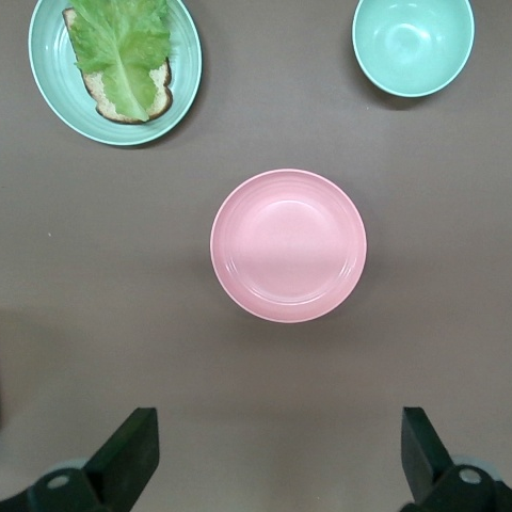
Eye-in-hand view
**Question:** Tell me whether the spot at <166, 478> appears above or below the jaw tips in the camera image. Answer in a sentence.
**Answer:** In the camera image, the spot at <166, 478> is below the jaw tips.

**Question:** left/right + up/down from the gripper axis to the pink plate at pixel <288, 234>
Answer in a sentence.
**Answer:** It's 1.5 centimeters left and 6.3 centimeters up in the gripper's frame.

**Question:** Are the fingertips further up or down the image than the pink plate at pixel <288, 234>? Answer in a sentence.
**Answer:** The fingertips are further down in the image.

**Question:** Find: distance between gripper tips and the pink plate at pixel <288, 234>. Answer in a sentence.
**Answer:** The pink plate at pixel <288, 234> lies roughly 39.1 centimeters from the fingertips.

